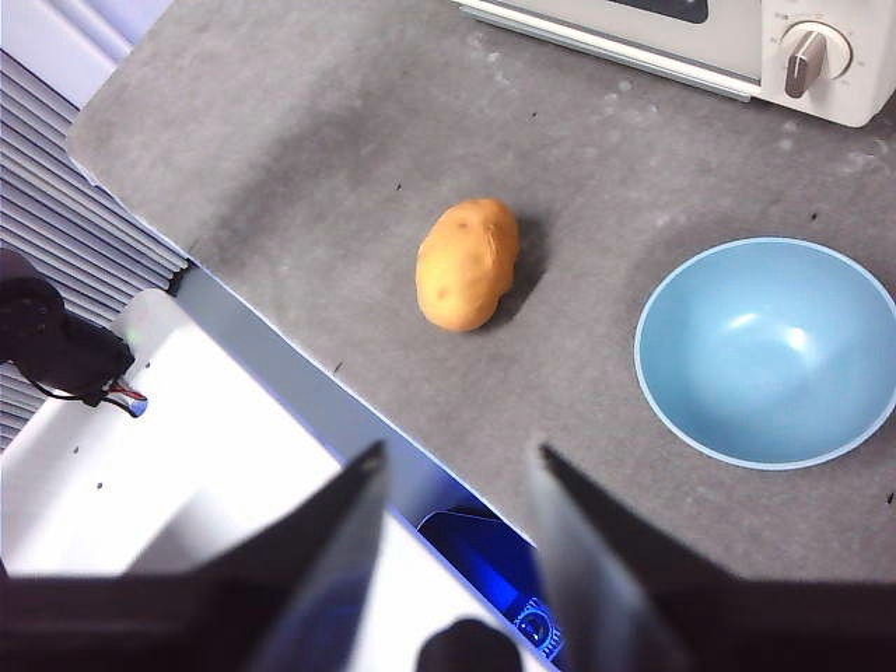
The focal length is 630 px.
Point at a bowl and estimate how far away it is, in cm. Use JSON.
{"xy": [766, 350], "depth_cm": 36.1}
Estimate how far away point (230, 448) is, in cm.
47.7
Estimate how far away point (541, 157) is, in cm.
47.5
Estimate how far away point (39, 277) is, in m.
0.461
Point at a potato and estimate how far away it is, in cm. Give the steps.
Position in the image: (468, 263)
Edges: (452, 329), (479, 198)
Apparent size = √((479 − 452)² + (329 − 198)²) = 134 px
True size ≈ 8.9 cm
Distance from the camera = focal length × true size / apparent size = 630 × 8.9 / 134 = 41.8 cm
